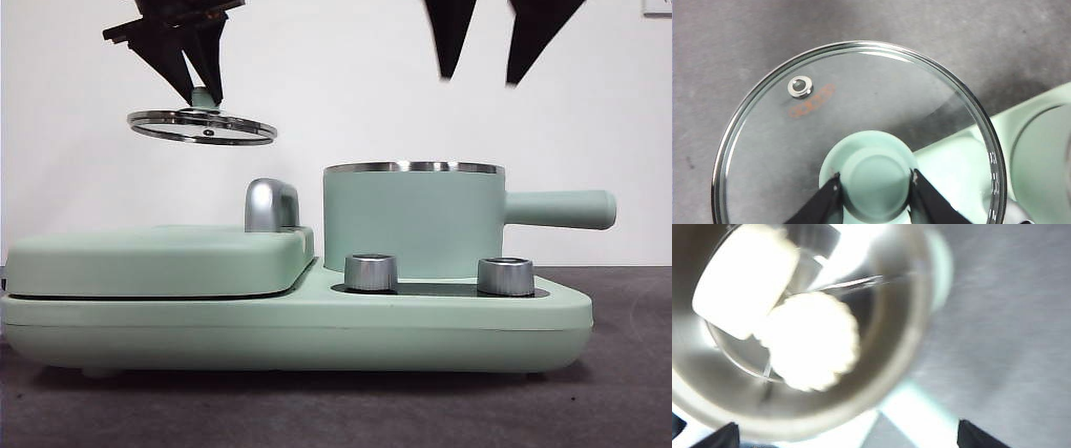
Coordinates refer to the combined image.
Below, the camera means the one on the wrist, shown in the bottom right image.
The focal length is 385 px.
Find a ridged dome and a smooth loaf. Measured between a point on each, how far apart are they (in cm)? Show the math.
Ridged dome: pixel (811, 341), depth ~ 20.7 cm
Smooth loaf: pixel (745, 279), depth ~ 19.2 cm
Difference across the image ~ 4.4 cm
Depth difference = 20.7 - 19.2 = 1.5 cm
Straight-line distance = sqrt(difference across the image**2 + depth difference**2) = sqrt(4.4**2 + 1.5**2) = 4.6 cm
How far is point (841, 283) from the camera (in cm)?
22.9
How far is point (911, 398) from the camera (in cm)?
21.4
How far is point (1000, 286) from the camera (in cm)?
33.5
